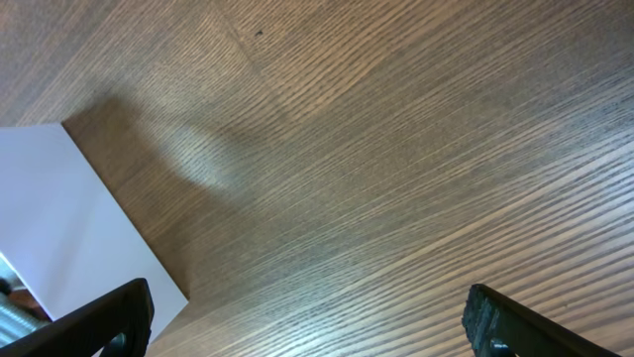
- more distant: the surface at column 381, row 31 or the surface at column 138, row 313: the surface at column 381, row 31
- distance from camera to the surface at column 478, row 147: 0.201 m
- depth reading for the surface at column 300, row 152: 0.228 m
